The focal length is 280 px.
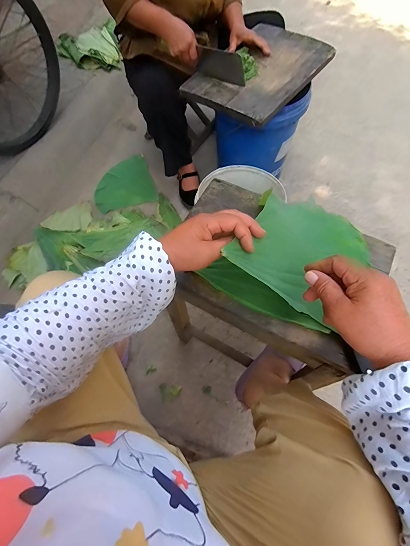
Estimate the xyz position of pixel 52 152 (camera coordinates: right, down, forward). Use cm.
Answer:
(-68.4, -54.0, 124.9)

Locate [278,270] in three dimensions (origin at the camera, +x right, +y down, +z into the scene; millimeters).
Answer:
(108, -3, 411)

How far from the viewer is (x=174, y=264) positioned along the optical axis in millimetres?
364

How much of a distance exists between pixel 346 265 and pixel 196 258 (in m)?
0.17

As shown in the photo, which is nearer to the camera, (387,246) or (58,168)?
(387,246)

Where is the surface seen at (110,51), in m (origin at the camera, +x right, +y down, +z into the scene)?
(-0.515, -1.206, 1.515)

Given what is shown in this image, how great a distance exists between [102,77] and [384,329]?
180.6cm

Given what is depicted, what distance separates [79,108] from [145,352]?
1340 mm

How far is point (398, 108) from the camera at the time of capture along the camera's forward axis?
4.905 ft

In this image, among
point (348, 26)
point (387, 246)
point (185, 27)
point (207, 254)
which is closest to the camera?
point (207, 254)

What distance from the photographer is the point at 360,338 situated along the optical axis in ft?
0.88

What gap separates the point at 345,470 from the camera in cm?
26.5

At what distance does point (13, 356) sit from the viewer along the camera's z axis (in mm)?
287

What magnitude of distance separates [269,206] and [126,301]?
0.26 meters

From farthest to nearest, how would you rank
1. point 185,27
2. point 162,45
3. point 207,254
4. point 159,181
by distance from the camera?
1. point 159,181
2. point 162,45
3. point 185,27
4. point 207,254

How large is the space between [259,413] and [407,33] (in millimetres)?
2599

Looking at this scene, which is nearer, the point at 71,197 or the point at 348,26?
the point at 71,197

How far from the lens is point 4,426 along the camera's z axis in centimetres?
26.6

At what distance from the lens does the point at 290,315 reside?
1.428ft

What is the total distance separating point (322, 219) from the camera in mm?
480

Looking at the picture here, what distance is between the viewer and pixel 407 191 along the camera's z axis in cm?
111.6

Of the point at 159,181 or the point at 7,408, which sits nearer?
the point at 7,408

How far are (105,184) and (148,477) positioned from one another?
1167 millimetres
